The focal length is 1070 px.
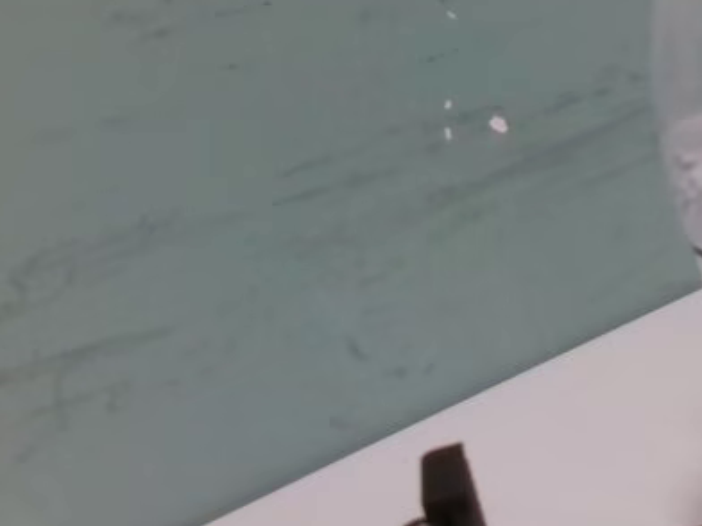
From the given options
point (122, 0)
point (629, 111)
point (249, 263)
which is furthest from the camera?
point (629, 111)

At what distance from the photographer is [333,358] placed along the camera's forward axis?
20.45 inches

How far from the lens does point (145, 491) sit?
506 mm

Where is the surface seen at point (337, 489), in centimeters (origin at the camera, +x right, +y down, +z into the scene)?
(-0.6, 10.3, 49.7)

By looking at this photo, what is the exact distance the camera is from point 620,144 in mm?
541

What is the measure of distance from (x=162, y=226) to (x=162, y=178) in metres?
0.02

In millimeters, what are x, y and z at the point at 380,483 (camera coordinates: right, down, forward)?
(13, 99, 487)

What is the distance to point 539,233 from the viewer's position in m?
0.54

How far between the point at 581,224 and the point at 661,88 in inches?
11.79

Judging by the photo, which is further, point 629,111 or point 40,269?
point 629,111

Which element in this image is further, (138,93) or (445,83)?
(445,83)

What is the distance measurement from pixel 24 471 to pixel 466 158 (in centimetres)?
24.6

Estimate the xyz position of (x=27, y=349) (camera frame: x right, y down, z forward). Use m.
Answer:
(-0.139, 0.037, 0.482)

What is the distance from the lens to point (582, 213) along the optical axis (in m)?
0.54

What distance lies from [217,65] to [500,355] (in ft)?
0.66

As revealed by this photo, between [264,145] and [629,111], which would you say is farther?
[629,111]

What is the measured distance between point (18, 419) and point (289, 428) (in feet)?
0.39

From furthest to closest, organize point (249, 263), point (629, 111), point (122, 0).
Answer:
point (629, 111) > point (249, 263) > point (122, 0)

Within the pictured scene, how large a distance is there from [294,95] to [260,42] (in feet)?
0.09

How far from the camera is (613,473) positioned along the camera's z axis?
1.392 ft

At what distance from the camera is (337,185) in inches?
19.91

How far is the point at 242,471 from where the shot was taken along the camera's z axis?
517mm

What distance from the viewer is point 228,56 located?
48.3 centimetres
